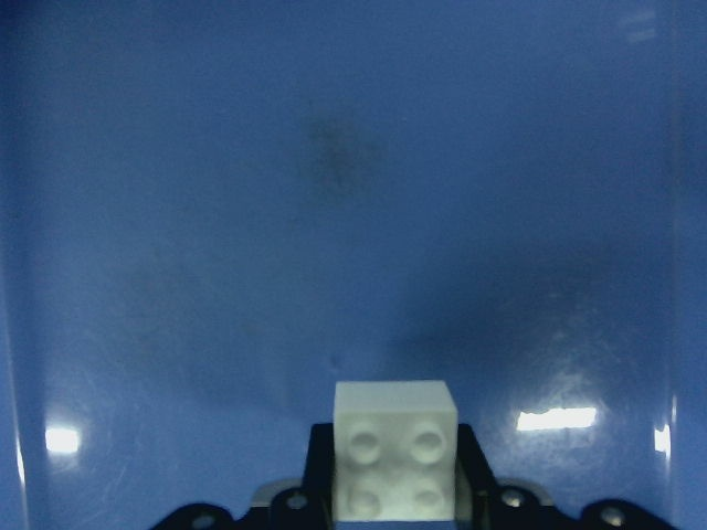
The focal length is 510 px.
The block at (x=393, y=425) - up or down from the tool axis in the wrist image?
Answer: up
How far should you strafe to line up with the block at (x=393, y=425)?
Answer: 0.1 inches left
